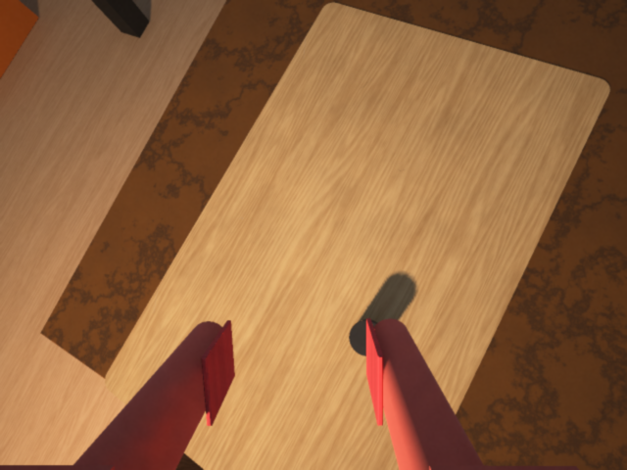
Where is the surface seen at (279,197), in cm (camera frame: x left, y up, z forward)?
(3.9, 4.3, 38.3)

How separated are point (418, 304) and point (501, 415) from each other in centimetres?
11.6

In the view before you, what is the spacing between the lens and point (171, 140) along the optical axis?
1.417 ft

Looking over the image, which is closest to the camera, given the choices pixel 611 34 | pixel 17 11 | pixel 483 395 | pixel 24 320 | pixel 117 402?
pixel 483 395

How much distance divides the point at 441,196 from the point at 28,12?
2374 millimetres

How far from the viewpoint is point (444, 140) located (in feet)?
1.177

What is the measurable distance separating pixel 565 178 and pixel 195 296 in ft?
1.316

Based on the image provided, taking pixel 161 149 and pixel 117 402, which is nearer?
pixel 161 149

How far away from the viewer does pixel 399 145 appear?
0.368 metres

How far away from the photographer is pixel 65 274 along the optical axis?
1.393 metres

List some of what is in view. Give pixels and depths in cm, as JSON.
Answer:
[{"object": "cylinder", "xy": [360, 337], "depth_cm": 30.1}]

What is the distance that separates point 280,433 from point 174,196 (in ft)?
0.955

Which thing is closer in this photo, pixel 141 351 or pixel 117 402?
pixel 141 351

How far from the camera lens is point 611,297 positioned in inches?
11.78

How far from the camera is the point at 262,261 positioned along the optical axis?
0.371 metres

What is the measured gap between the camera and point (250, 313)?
0.361 m

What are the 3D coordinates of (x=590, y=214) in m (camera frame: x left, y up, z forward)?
(-0.261, 0.019, 0.317)

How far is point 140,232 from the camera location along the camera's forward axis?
1.351ft
